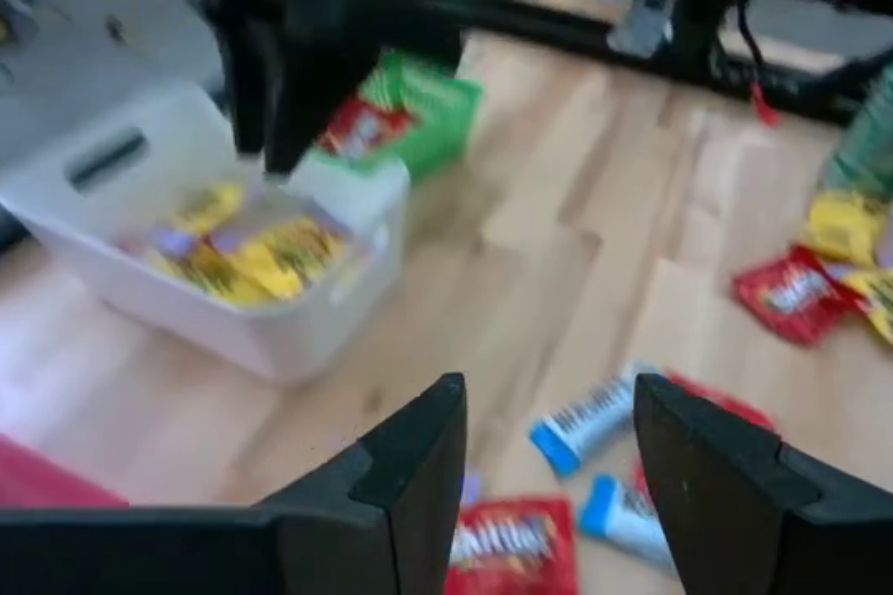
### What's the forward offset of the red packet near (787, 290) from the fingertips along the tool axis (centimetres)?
Approx. 26.2cm.

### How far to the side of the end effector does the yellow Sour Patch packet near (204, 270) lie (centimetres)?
Left by 20.0cm.

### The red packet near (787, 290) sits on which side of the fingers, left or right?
Right.

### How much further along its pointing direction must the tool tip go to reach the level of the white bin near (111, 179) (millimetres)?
Approx. 251mm.

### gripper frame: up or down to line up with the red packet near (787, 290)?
Down.

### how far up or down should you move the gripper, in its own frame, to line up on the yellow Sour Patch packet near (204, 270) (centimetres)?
Down by 4.0cm.

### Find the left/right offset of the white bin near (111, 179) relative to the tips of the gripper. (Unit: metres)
Left by 0.264m.

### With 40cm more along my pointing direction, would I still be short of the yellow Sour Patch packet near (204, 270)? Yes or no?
No.

